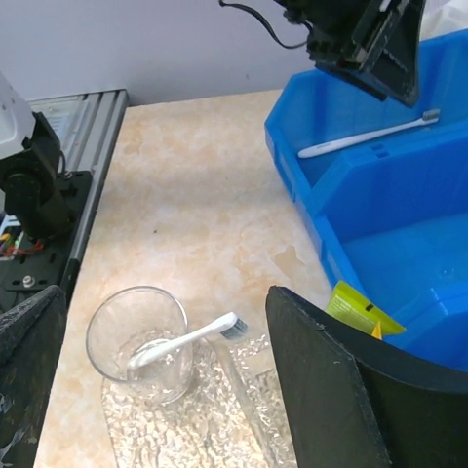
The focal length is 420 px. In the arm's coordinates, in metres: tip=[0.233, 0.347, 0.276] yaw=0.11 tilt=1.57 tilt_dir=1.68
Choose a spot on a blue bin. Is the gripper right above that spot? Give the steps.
Blue bin: pixel (445, 209)
Going straight down, the gripper lands at: (224, 464)
Error right in the image ≈ 0.249 m
Error up in the image ≈ 0.226 m
Image right, in the arm's axes = (cos(yaw), sin(yaw)) = (cos(0.11), sin(0.11)) = (0.994, 0.110)
Image up, in the arm's axes = (-sin(yaw), cos(yaw)) = (-0.110, 0.994)
Move = error right × image right + error up × image up = 0.249 × (0.994, 0.110) + 0.226 × (-0.110, 0.994) = (0.223, 0.252) m
Goal = tip + move = (0.233, 0.347) + (0.223, 0.252) = (0.456, 0.599) m
Distance to move = √(0.223² + 0.252²) = 0.337 m
Lined up (within 0.02 m)? 0.337 ≥ 0.02, so no
